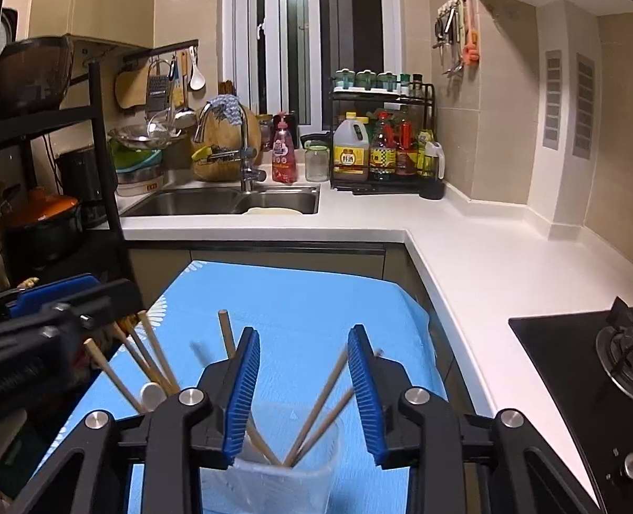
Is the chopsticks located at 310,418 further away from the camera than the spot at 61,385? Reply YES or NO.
YES

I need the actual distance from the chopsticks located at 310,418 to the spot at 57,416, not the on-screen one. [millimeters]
around 791 mm

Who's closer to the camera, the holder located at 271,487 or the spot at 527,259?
the holder located at 271,487

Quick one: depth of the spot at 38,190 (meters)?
around 0.585 m

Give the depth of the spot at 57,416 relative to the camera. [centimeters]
around 54.7 cm

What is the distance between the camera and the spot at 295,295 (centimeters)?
around 60.4 cm

